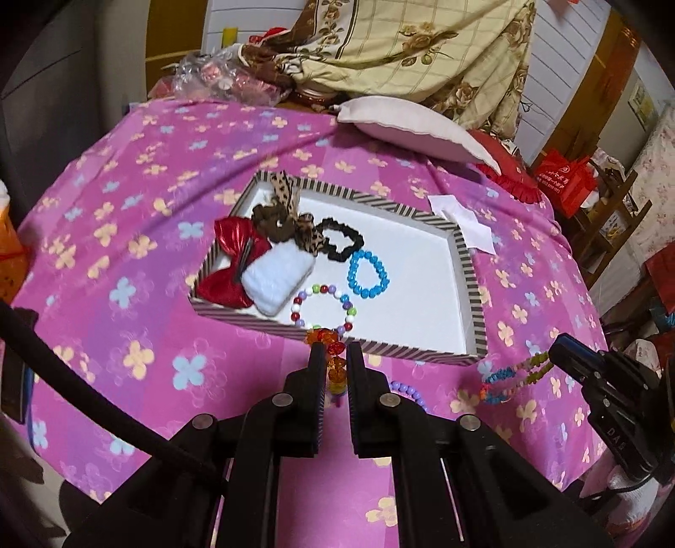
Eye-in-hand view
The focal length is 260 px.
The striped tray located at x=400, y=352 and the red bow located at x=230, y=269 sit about 19.8 centimetres from each other.
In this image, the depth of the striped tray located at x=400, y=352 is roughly 25.7 centimetres.
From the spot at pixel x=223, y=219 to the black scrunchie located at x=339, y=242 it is 15.7 centimetres.
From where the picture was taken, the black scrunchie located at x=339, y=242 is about 35.1 centimetres away.
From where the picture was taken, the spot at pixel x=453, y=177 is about 55.4 centimetres away.
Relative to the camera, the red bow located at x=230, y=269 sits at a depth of 25.7 centimetres.
